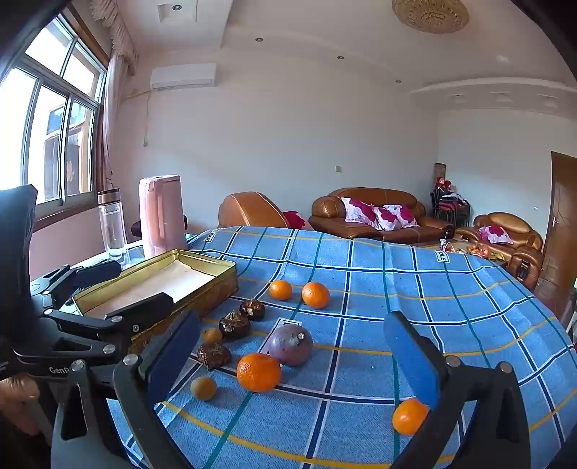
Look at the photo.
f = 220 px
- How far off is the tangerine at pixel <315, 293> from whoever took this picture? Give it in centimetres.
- roughly 35.0 centimetres
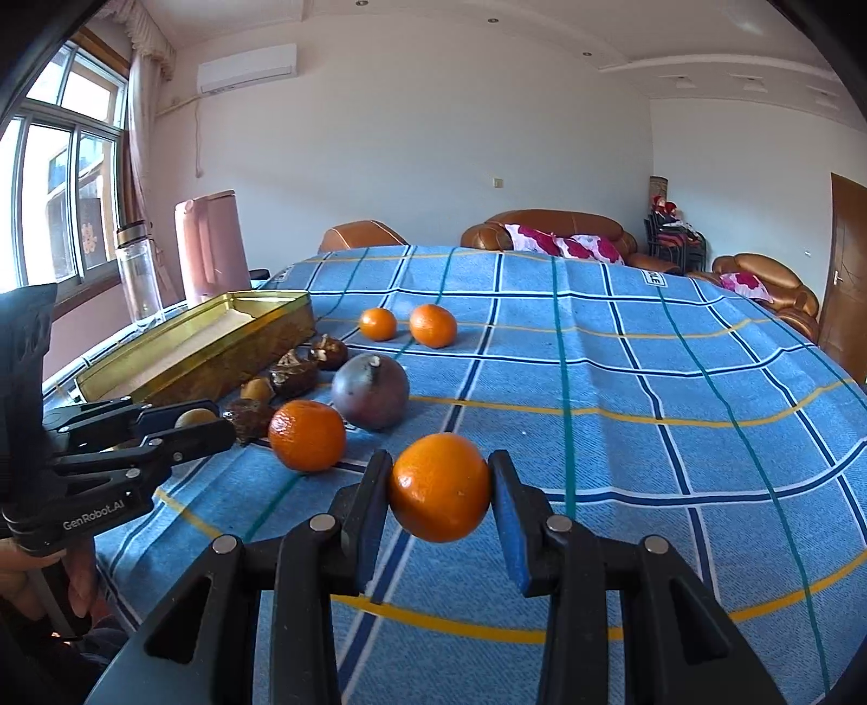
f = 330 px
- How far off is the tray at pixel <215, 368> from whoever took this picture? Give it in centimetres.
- roughly 25.2 centimetres
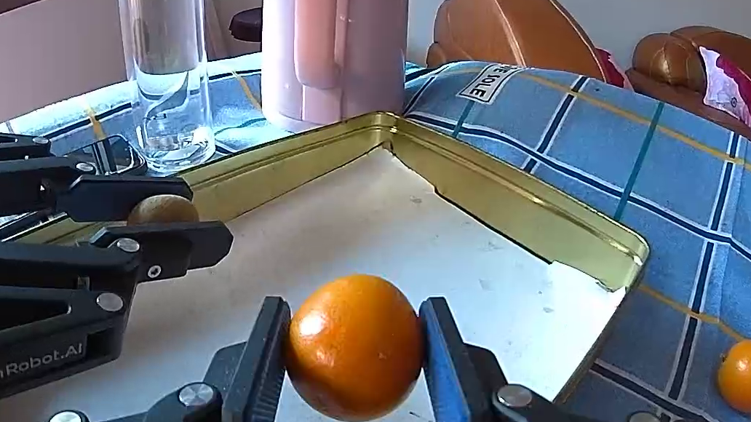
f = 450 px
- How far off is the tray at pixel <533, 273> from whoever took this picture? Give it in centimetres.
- roughly 22.7 centimetres
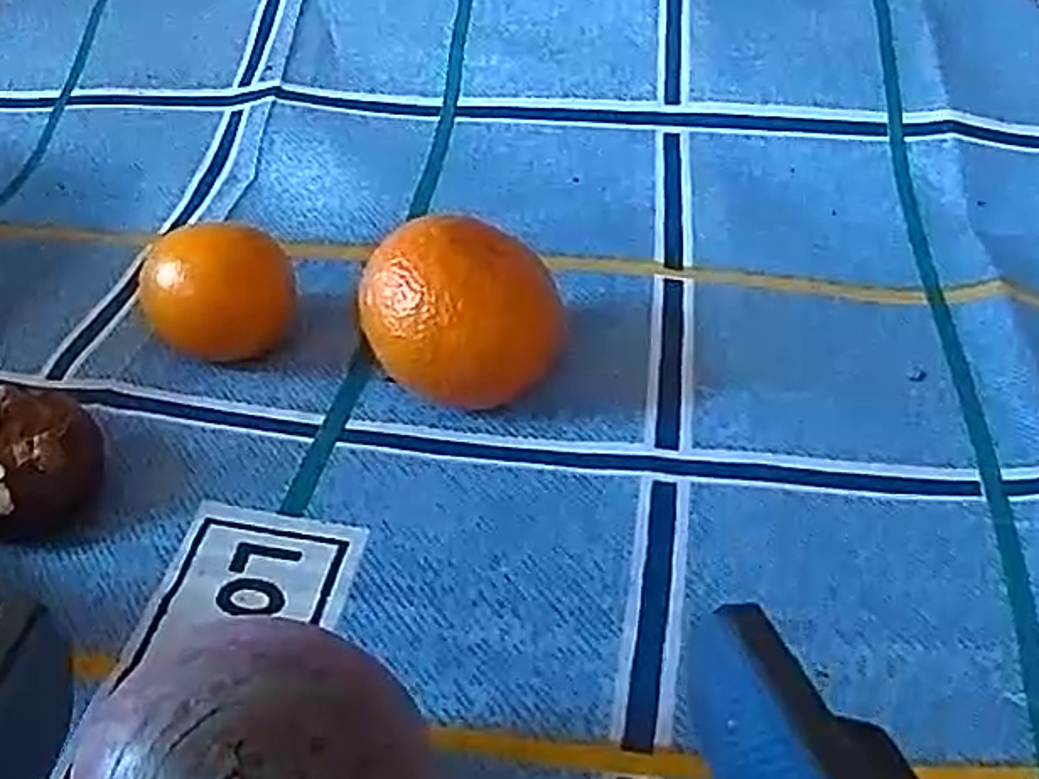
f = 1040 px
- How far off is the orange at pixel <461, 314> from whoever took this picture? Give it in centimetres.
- roughly 22.6 centimetres
